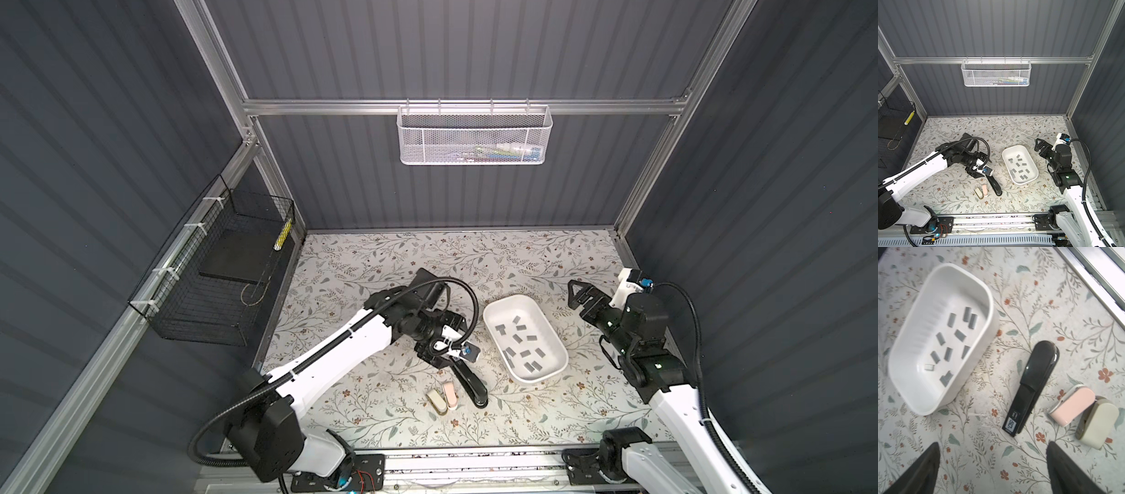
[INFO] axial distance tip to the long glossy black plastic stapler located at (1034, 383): 10.2 cm.
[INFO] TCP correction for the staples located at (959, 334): Left: 6.7 cm / up: 1.8 cm.
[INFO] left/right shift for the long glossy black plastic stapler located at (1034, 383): Right: 6.0 cm.
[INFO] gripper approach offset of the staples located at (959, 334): 23.8 cm.
